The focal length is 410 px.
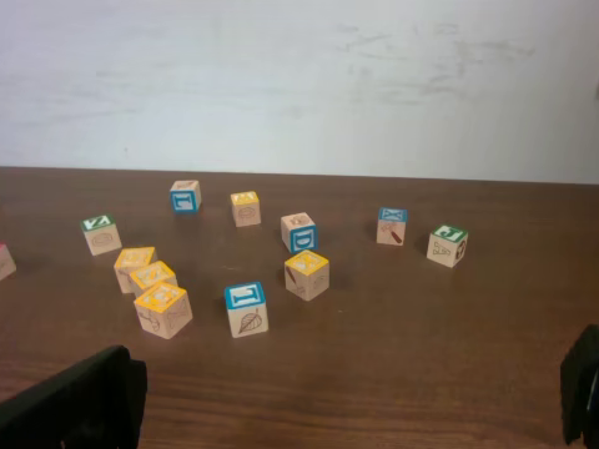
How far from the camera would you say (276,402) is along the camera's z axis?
28.3 centimetres

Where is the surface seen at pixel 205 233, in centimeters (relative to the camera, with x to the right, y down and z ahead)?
(-10.9, 1.1, 48.7)

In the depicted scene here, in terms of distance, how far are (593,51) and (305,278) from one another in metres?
0.487

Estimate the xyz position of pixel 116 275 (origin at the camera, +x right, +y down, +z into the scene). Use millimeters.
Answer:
(-181, 51, 419)

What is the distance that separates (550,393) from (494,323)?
0.239 ft

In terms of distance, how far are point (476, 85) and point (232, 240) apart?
1.268 ft

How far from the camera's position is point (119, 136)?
643 mm

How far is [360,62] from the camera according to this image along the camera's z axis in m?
0.543

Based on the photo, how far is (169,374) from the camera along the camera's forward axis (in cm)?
30.9

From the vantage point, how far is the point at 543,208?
51.5 centimetres

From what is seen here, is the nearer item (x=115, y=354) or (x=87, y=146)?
(x=115, y=354)

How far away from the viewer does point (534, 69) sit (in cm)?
51.5

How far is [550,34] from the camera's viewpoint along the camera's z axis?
493 mm

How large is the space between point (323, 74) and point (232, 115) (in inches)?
5.79

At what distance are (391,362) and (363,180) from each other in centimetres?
35.0

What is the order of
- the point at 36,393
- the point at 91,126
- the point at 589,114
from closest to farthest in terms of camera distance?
the point at 36,393
the point at 589,114
the point at 91,126

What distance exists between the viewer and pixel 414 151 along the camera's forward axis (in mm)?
594

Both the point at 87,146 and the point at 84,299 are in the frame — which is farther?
the point at 87,146

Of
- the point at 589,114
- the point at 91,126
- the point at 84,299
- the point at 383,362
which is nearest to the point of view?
the point at 383,362

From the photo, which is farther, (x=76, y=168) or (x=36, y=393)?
(x=76, y=168)

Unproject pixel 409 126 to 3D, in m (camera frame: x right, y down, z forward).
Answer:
(0.161, -0.142, 0.577)

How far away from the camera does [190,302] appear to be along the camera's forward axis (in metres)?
0.381

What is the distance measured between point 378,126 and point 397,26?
13.4 centimetres
